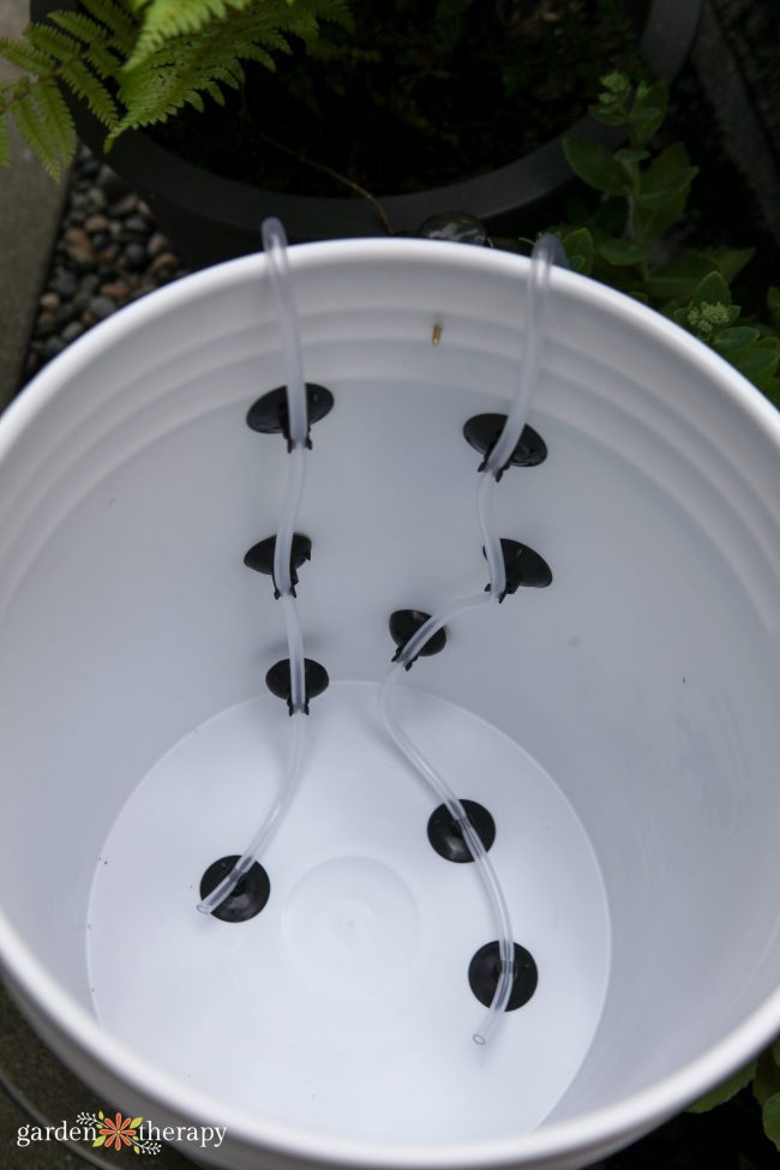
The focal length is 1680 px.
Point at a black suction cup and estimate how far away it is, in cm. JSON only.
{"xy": [277, 411], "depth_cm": 70.4}
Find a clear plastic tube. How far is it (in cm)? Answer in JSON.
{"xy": [457, 609], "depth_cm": 79.3}
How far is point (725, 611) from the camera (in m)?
0.686
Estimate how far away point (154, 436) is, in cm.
68.8
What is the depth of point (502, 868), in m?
0.838
